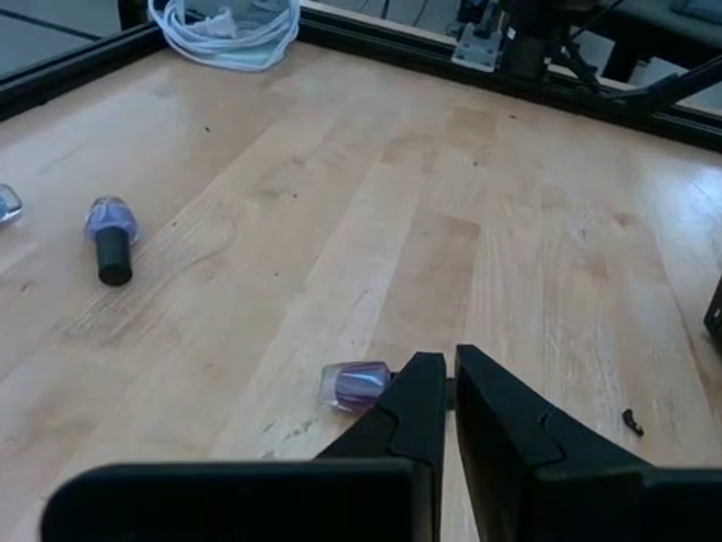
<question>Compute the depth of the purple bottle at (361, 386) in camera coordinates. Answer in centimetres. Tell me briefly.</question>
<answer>Relative to the camera, the purple bottle at (361, 386) sits at a depth of 21.8cm.</answer>
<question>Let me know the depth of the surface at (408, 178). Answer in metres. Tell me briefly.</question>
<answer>From the viewpoint of this photo, the surface at (408, 178) is 0.389m away.</answer>
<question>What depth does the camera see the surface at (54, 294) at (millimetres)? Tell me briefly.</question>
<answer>The distance from the camera to the surface at (54, 294) is 256mm.</answer>
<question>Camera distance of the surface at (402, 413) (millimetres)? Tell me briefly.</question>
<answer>Measured from the camera, the surface at (402, 413) is 71mm away.</answer>
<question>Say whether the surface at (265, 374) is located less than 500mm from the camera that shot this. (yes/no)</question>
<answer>Yes</answer>
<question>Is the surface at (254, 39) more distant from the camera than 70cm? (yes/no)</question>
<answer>No</answer>
